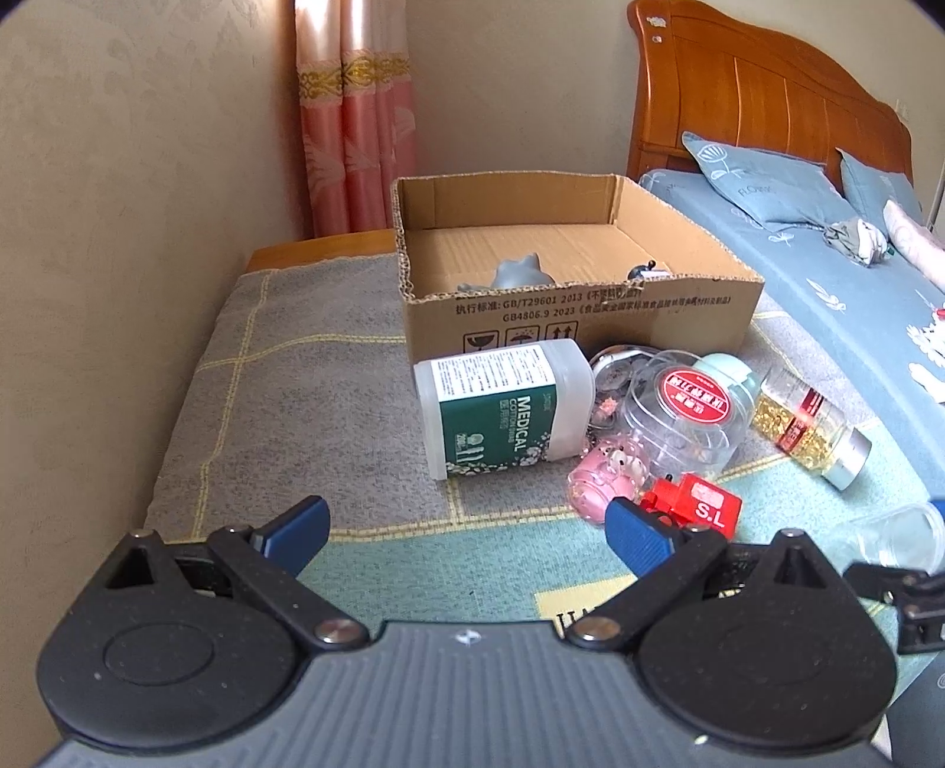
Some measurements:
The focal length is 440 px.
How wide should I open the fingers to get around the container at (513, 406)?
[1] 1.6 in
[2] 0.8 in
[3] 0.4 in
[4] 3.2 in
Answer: 4
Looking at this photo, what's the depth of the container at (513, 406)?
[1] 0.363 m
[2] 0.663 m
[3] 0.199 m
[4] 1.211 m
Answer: 3
